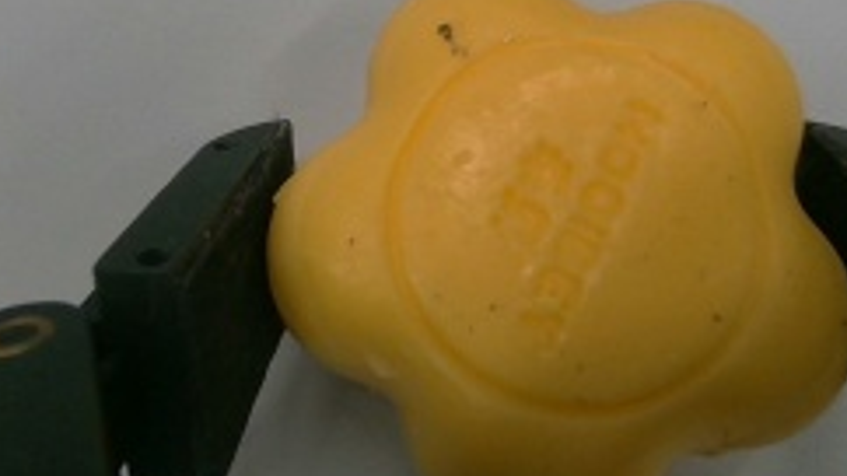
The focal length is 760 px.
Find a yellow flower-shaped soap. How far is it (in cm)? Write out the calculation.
Location: (558, 267)
Edges: (331, 364), (799, 104)
Size in pixels = sqrt((799 - 331)^2 + (364 - 104)^2) = 535 px
Physical size: about 5.4 cm
Distance from the camera = focal length * physical size / size in pixels = 760 * 5.4 / 535 = 7.7 cm
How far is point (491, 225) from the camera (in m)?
0.068
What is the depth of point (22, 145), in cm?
11.5
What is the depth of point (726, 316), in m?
0.078
